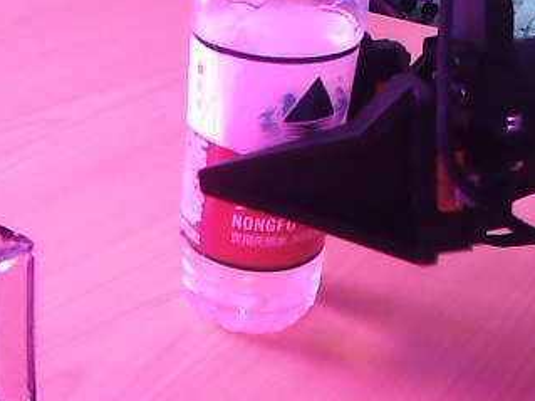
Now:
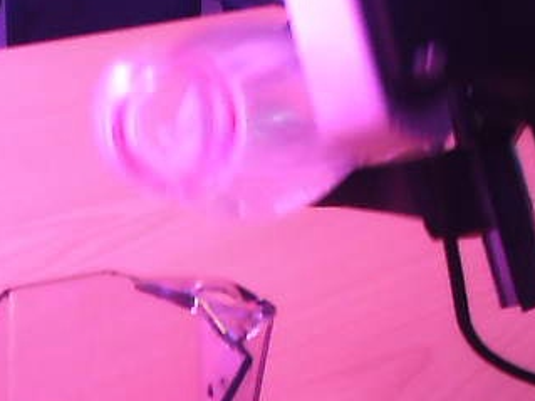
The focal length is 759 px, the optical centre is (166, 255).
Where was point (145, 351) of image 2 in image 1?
out of view
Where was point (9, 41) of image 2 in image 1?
out of view
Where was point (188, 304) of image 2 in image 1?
out of view
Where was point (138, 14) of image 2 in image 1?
out of view
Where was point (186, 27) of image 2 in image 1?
out of view
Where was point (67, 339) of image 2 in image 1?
out of view
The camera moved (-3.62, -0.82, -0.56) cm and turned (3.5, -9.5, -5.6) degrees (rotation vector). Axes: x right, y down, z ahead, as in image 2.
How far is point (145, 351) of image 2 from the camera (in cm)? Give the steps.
In image 1: out of view, so can't triangulate
Depth: about 24.0 cm
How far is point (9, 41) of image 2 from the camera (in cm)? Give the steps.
In image 1: out of view, so can't triangulate
Depth: about 179.1 cm
